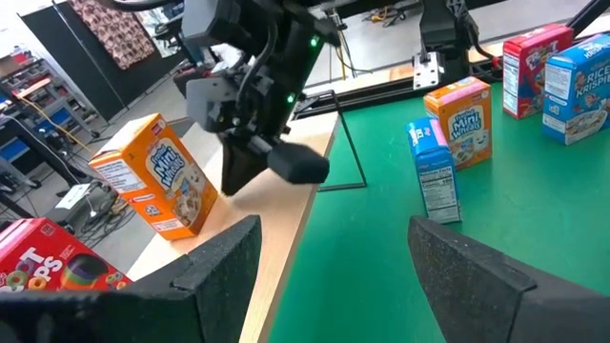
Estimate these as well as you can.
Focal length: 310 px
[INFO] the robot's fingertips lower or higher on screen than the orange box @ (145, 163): Lower.
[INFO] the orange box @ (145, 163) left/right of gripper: Left.
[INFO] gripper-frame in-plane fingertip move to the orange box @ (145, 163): 0.167m left, then 0.035m down.
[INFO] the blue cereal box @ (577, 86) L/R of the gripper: Right.
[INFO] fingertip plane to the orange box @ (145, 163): 0.184m.
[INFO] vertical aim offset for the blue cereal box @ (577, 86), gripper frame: 0.029m up.
